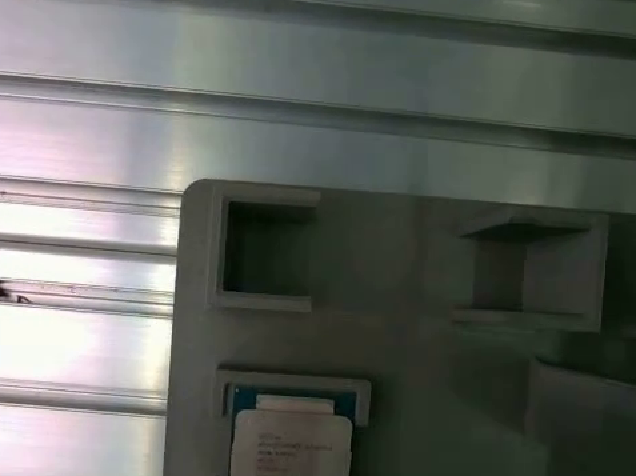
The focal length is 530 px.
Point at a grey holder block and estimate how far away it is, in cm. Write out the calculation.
Location: (540, 263)
Opposite edges: (474, 264), (604, 272)
Size in pixels = √((604 − 474)² + (272 − 264)²) = 130 px
Actual size ≈ 4.6 cm
Distance from the camera = focal length × actual size ÷ size in pixels = 530 × 4.6 ÷ 130 = 18.8 cm
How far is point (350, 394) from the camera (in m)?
0.193
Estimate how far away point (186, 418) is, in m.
0.204
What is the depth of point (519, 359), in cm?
20.7
